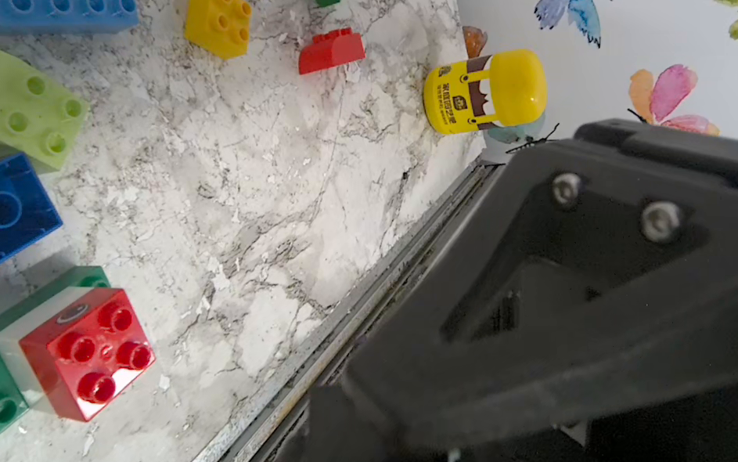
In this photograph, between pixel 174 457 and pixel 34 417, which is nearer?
pixel 34 417

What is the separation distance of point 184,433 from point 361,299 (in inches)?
7.33

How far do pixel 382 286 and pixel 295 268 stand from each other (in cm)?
12.1

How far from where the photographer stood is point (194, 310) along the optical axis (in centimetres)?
31.2

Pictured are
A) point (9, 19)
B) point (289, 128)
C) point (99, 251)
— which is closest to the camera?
point (9, 19)

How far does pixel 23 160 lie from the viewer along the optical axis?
0.691ft

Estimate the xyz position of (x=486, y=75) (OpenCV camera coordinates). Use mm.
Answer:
(122, -151, 525)

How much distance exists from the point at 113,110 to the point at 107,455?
0.16 m

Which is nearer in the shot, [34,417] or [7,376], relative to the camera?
[7,376]

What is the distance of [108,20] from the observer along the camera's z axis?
0.795ft

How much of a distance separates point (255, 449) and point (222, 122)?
204mm

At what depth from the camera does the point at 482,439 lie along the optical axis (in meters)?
0.07

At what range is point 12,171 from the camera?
210mm

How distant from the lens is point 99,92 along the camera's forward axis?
0.854 feet

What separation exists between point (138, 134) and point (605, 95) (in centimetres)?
61.9

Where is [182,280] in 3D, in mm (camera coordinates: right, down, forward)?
(-104, 24, 304)

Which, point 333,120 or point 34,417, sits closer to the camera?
point 34,417

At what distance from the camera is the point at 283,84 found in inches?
14.91

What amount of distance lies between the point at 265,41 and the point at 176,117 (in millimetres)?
96

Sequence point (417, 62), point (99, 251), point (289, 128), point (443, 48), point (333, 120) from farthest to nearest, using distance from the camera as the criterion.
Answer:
point (443, 48), point (417, 62), point (333, 120), point (289, 128), point (99, 251)

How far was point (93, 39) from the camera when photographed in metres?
0.26

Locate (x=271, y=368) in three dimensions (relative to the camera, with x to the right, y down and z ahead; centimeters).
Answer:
(-6.4, 8.3, 36.5)

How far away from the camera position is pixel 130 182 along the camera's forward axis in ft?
0.90
